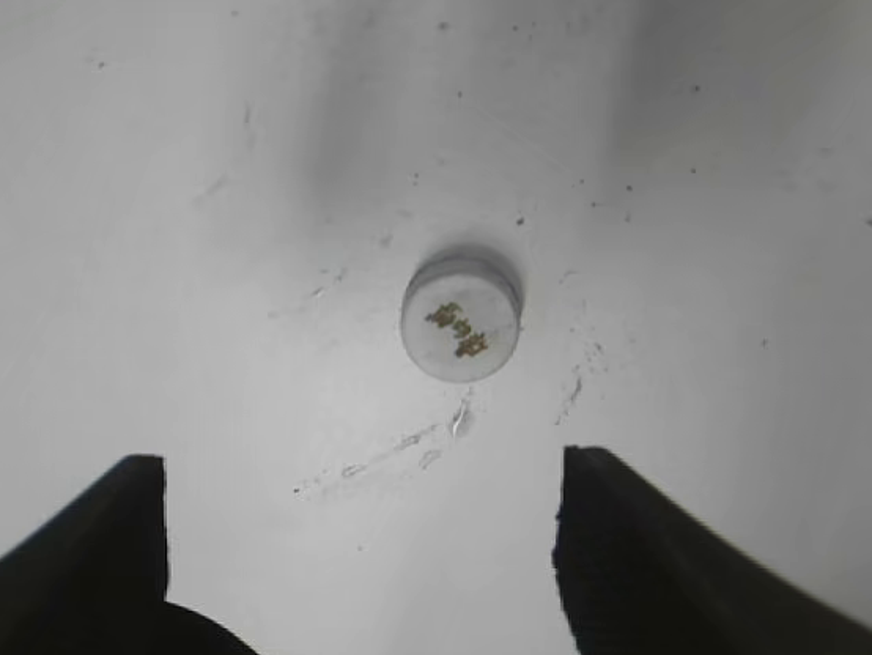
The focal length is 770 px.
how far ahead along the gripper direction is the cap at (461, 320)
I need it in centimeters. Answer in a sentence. The along-axis distance from the fingertips to the cap at (461, 320) works out to 6.8 cm.
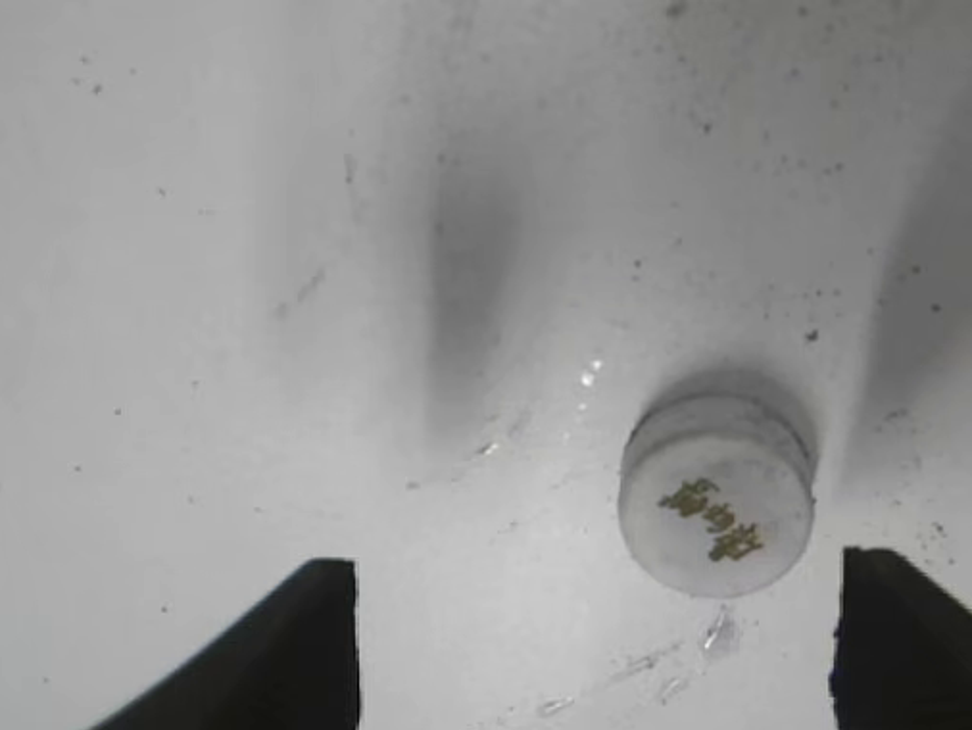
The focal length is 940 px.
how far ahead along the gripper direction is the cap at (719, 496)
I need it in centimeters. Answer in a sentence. The along-axis distance from the fingertips to the cap at (719, 496) works out to 1.9 cm.
